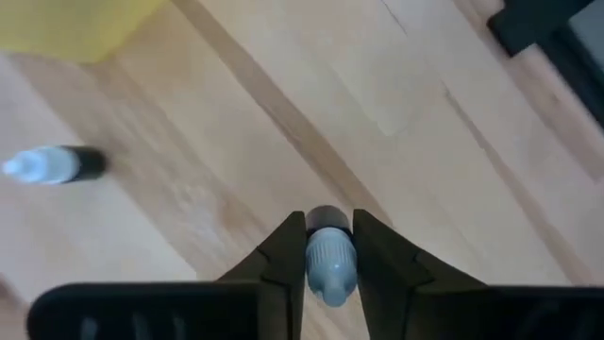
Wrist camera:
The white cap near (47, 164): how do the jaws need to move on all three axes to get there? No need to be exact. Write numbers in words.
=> Five inches to the left, one inch up, one inch forward
